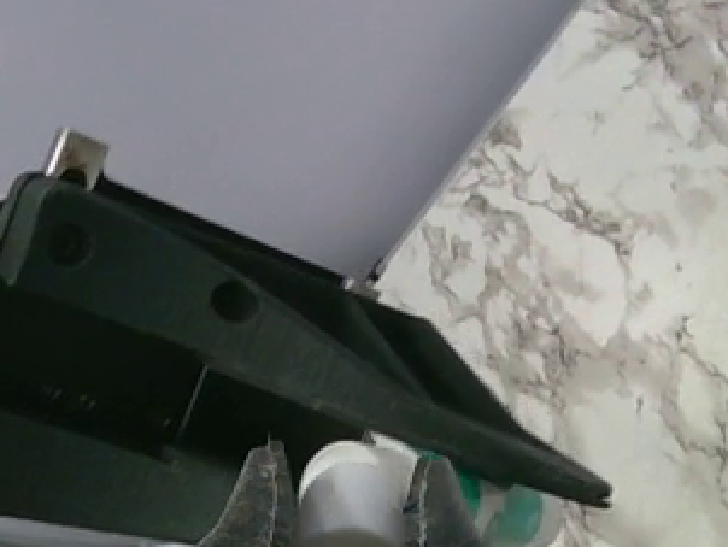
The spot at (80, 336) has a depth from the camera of 18.8 centimetres.
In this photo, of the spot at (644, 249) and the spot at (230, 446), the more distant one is the spot at (644, 249).
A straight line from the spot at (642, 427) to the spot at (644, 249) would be 11.2 centimetres long.
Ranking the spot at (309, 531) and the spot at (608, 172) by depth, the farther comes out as the spot at (608, 172).
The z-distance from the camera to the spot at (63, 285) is 18.0 centimetres.
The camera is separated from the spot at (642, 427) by 52.6 centimetres.
